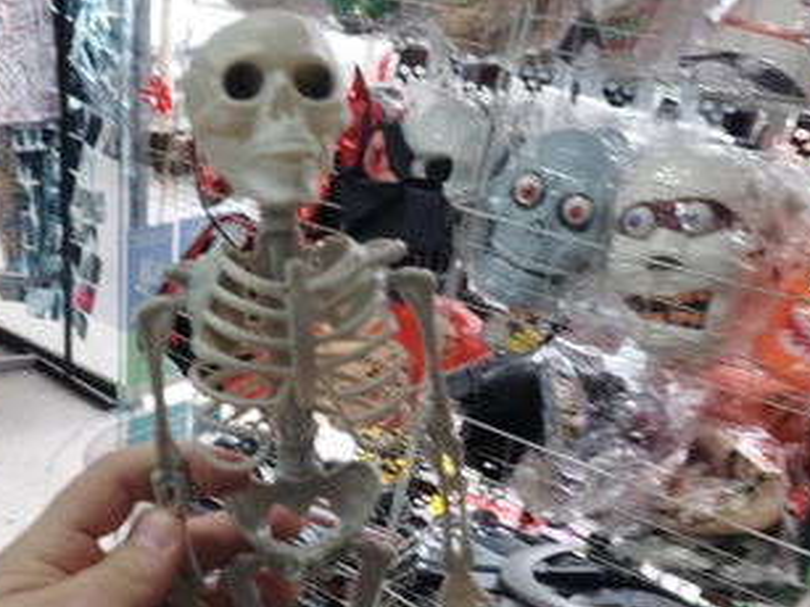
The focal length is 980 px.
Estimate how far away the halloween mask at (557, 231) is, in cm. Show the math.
Edge pixels: (564, 126), (525, 315)
Physical size ~ 27.9 cm
Size in pixels = sqrt((564 - 525)**2 + (315 - 126)**2) = 193 px
Distance from the camera = focal length * physical size / size in pixels = 980 * 27.9 / 193 = 141.7 cm
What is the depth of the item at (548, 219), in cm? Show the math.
Edge pixels: (564, 126), (525, 315)
Physical size ~ 28.0 cm
Size in pixels = sqrt((564 - 525)**2 + (315 - 126)**2) = 193 px
Distance from the camera = focal length * physical size / size in pixels = 980 * 28.0 / 193 = 142.2 cm
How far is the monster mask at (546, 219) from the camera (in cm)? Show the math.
Edge pixels: (564, 126), (526, 315)
Physical size ~ 27.9 cm
Size in pixels = sqrt((564 - 526)**2 + (315 - 126)**2) = 193 px
Distance from the camera = focal length * physical size / size in pixels = 980 * 27.9 / 193 = 141.7 cm
